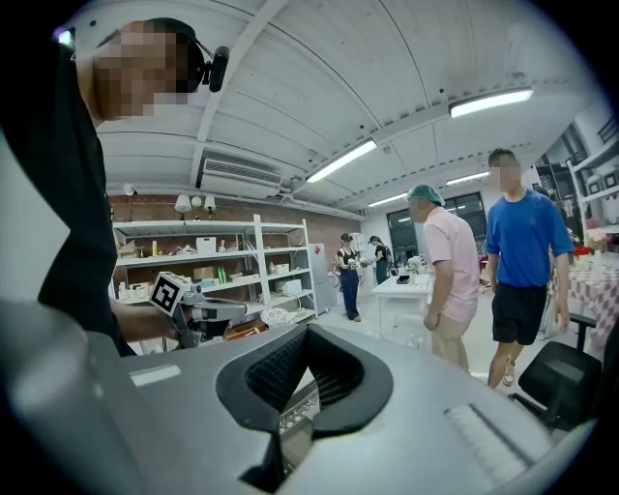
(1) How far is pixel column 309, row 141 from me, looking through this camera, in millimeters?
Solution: Approx. 1856 mm.
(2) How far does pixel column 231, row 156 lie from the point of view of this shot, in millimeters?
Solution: Approx. 1849 mm.
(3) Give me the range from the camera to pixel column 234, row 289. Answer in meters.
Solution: Approx. 2.403 m.
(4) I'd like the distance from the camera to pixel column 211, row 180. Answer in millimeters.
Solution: Approx. 1831 mm.
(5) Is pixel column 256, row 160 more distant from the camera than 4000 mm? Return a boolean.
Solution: False
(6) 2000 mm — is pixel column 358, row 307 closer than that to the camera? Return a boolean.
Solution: False
